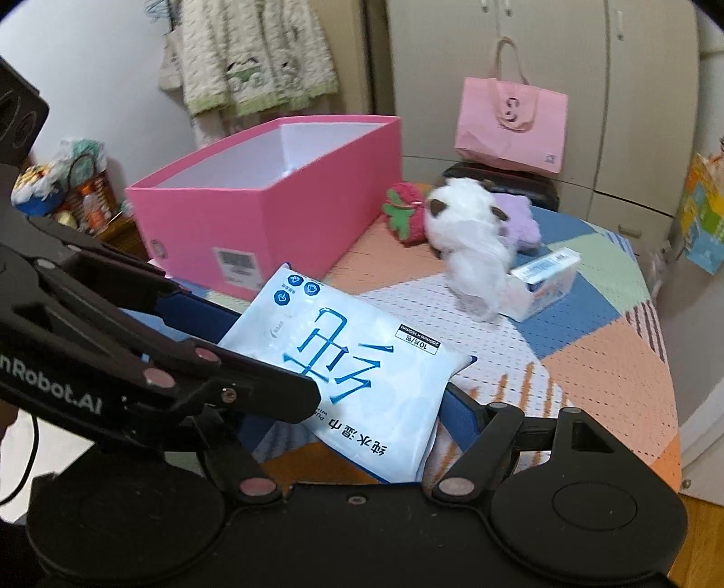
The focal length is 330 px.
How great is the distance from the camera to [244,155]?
43.0 cm

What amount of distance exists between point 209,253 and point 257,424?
0.213 meters

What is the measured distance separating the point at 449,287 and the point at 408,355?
0.166m

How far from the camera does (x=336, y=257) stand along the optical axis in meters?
0.332

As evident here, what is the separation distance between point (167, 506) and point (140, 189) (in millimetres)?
324

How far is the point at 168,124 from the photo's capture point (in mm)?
1223

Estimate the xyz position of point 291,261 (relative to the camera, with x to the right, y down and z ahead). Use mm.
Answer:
(-52, -42, 264)

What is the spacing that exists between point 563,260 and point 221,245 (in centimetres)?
28.7

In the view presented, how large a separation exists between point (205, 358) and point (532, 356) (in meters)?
0.224

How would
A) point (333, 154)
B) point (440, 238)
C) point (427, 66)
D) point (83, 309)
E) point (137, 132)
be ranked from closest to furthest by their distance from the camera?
1. point (83, 309)
2. point (333, 154)
3. point (440, 238)
4. point (427, 66)
5. point (137, 132)

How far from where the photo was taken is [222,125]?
3.005ft

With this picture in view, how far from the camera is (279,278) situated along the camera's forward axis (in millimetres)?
170

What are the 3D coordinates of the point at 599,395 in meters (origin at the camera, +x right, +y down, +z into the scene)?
(0.175, 0.058, 0.191)

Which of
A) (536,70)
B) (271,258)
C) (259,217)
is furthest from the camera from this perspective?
(536,70)

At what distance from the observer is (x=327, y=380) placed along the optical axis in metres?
0.141

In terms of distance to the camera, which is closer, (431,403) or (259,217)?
(431,403)

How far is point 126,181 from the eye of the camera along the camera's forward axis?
1177mm

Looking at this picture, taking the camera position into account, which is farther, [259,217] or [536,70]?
[536,70]

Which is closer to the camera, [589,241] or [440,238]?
[440,238]

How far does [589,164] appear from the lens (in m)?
0.816

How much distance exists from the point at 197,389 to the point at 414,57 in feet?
3.853

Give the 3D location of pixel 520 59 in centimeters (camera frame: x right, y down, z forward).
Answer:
(49.7, -77.1, 70.6)

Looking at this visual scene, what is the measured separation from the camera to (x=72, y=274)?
0.098 m
